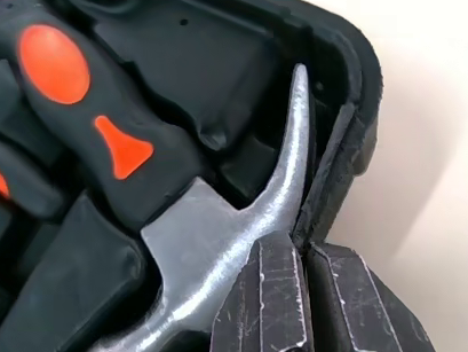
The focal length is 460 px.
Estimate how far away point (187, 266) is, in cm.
9.8
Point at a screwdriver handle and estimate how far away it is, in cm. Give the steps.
Position in the image: (140, 158)
Opposite edges: (49, 126), (117, 66)
Span in the image = √((117 - 49)² + (126 - 66)²) = 91 px
Physical span ≈ 2.2 cm
Distance from the camera = focal length × physical span / span in the image = 460 × 2.2 / 91 = 11.1 cm
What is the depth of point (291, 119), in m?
0.102
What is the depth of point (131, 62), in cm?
11.3
